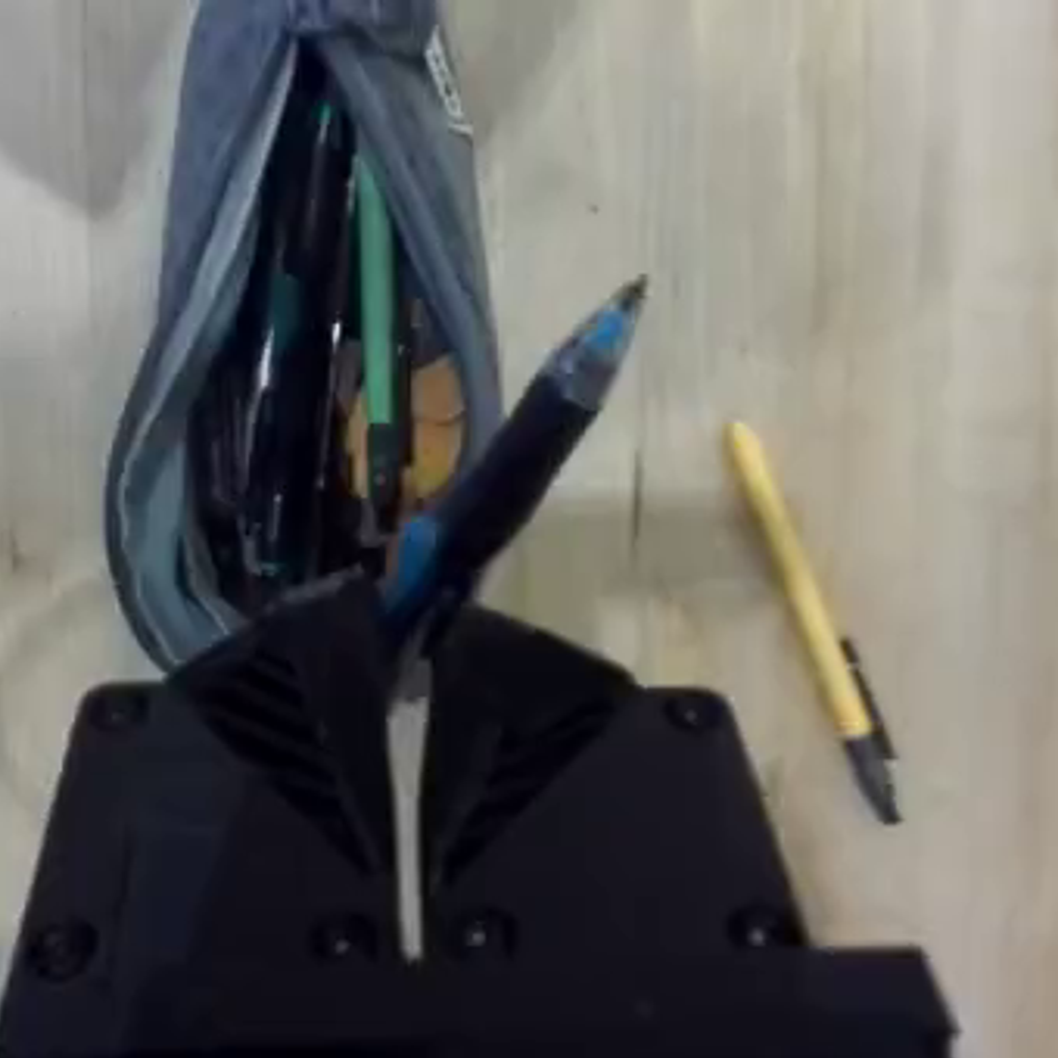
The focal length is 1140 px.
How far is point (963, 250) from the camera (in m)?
0.37
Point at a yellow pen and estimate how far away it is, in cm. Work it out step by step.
Pixel: (807, 611)
Edge pixels: (737, 423), (896, 822)
Size in pixels = √((896 − 737)² + (822 − 423)²) = 430 px
Physical size ≈ 14.4 cm
Distance = focal length × physical size ÷ size in pixels = 1140 × 14.4 ÷ 430 = 38.2 cm
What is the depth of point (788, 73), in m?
0.37
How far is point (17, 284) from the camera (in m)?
0.38
